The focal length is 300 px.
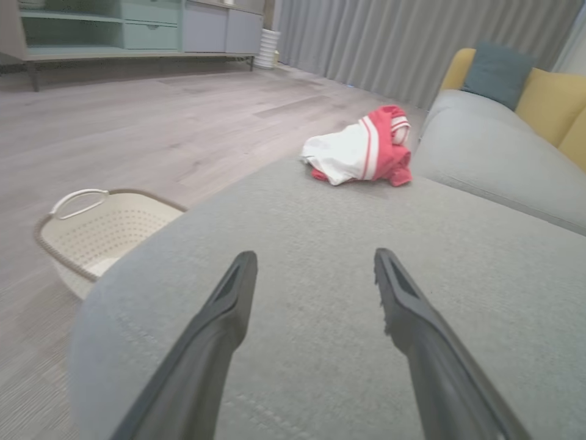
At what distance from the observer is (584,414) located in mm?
182

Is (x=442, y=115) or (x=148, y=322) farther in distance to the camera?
(x=442, y=115)

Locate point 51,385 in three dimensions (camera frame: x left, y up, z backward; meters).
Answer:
(0.396, -0.272, -0.484)

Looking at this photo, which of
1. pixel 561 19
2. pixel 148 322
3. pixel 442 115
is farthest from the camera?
pixel 561 19

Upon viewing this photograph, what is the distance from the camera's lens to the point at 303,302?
23.5 centimetres

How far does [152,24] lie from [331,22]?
2329 millimetres

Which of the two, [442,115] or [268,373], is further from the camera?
[442,115]

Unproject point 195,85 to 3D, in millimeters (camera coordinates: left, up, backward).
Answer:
(677, 934, -2142)

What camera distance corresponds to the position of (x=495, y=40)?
2887mm

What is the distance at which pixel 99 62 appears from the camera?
2.156 metres

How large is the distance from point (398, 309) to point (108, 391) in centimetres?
20.9

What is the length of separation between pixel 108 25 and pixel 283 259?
7.066 feet

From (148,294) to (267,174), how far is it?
0.765ft

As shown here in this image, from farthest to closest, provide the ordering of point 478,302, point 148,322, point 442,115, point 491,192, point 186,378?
point 442,115, point 491,192, point 478,302, point 148,322, point 186,378

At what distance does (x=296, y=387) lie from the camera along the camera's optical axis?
190 mm

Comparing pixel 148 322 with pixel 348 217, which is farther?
pixel 348 217

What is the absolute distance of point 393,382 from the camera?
0.193 meters

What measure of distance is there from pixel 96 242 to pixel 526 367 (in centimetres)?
78.5

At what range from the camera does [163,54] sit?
2051 mm

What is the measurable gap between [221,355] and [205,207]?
28.5 cm

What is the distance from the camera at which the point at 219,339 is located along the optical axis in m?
0.072

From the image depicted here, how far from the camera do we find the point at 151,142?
1.271 meters

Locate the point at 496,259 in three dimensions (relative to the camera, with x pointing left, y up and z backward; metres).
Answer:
(-0.222, -0.043, -0.307)
